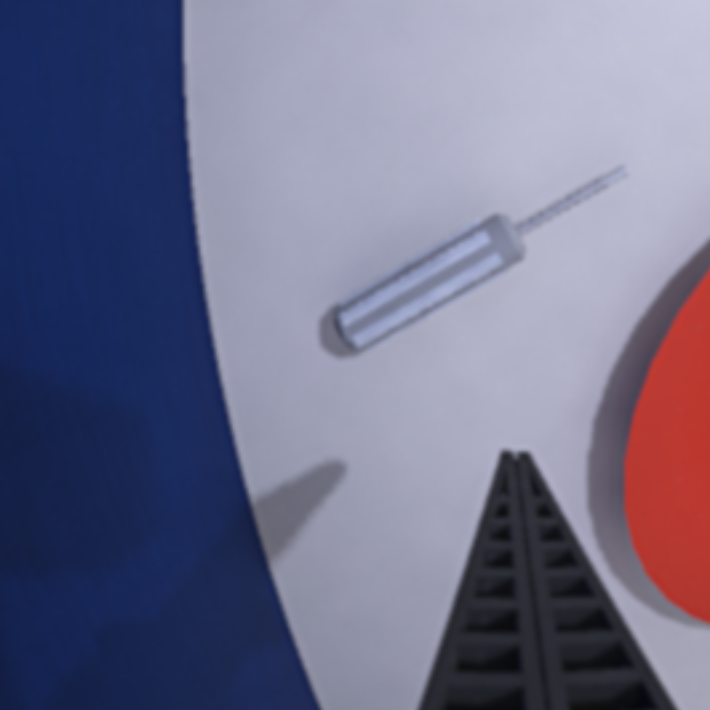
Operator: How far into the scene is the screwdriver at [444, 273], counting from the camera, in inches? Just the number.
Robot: 8.4
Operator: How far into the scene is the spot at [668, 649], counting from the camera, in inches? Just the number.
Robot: 11.4
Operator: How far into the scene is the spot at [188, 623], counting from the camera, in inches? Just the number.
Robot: 8.2
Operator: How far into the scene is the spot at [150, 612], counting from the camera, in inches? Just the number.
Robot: 7.3
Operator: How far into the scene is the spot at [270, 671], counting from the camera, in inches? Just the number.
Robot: 10.9
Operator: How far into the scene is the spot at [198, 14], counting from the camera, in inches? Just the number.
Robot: 8.5
